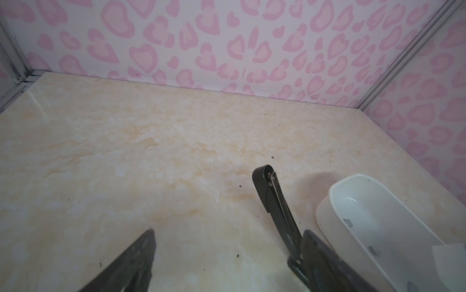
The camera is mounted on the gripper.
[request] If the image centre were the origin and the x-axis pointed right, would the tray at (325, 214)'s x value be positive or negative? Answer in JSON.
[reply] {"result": "positive"}
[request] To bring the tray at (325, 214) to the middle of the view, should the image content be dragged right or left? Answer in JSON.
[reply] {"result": "left"}
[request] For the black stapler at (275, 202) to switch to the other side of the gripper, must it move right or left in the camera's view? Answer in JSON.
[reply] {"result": "left"}
